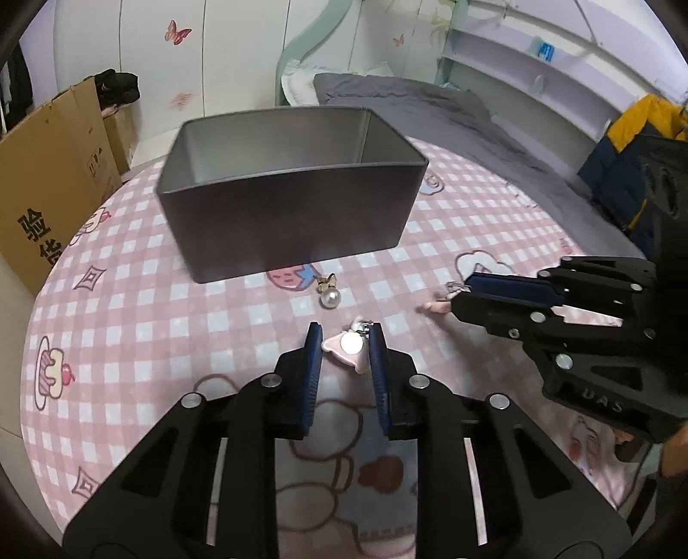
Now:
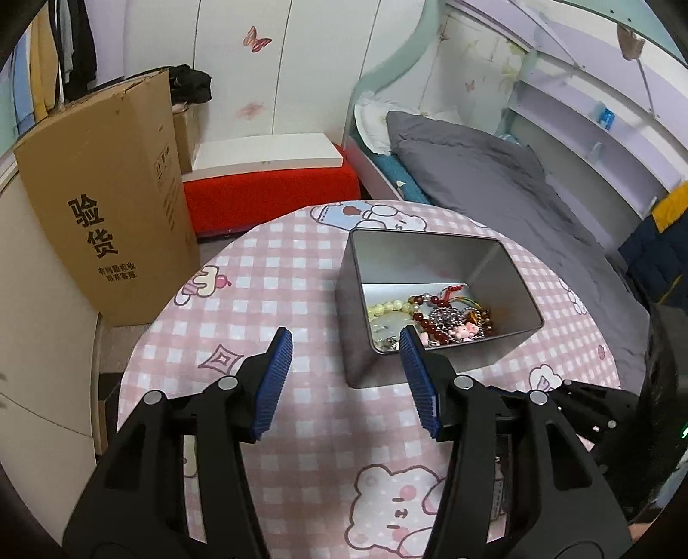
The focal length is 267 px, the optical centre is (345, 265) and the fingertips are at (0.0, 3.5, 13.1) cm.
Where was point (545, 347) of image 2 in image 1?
[478, 233]
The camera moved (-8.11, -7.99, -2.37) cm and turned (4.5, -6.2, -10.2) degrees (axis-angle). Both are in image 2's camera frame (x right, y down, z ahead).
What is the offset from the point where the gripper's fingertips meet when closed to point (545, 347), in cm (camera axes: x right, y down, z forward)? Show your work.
Match in image 1: (478, 233)
Lens distortion: too large to triangulate
Estimated depth ~ 22.1 cm
Right of the camera ~ 22.0 cm
Down from the camera ~ 9.1 cm
Offset = (right, down, depth) - fingertips = (22.0, 9.1, 22.1) - (0.0, 3.5, 13.1) = (22.0, 5.6, 9.0) cm
Between the fingers? no
